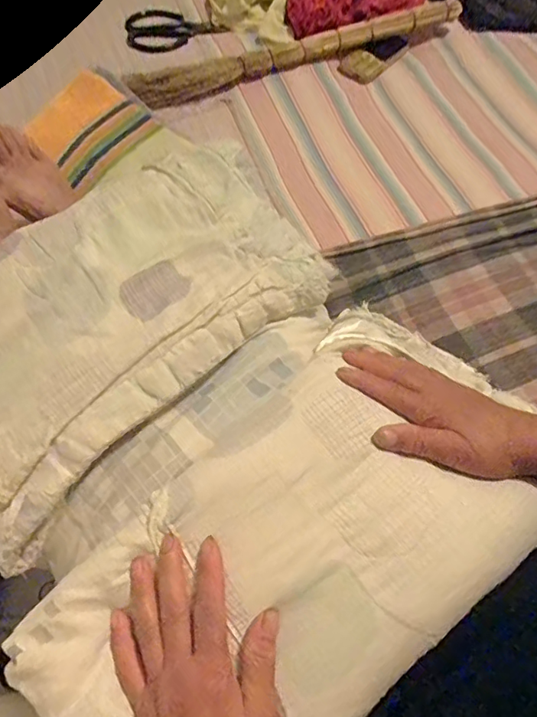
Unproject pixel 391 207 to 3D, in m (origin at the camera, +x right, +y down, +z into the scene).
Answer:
(0.164, -0.201, 0.670)

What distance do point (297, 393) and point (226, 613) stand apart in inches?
6.58

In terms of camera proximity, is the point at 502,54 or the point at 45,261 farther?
the point at 502,54

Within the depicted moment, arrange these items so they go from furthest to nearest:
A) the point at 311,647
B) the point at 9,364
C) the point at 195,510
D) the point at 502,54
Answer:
the point at 502,54 → the point at 9,364 → the point at 195,510 → the point at 311,647

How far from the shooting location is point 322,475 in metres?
0.36

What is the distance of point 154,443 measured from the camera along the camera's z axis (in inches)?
16.48

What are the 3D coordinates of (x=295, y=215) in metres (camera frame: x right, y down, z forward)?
(0.037, -0.193, 0.679)

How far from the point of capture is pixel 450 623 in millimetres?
330

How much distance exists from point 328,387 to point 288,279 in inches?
4.97

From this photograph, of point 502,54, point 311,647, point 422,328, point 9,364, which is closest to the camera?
point 311,647

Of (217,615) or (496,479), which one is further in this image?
(496,479)

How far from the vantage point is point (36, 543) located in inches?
16.60

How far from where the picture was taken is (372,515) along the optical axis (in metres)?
0.35

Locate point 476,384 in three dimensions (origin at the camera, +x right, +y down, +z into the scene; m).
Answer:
(0.187, 0.024, 0.452)

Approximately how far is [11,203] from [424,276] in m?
0.50

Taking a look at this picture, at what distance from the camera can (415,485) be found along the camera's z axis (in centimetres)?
36.5

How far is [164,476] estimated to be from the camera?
1.329ft

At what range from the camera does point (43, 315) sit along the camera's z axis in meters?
0.46

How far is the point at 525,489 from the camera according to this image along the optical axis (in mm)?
373

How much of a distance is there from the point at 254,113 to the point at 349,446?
0.57 meters

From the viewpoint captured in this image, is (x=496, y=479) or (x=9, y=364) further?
(x=9, y=364)

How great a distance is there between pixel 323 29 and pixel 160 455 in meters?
0.71

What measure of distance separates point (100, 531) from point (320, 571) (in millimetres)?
178
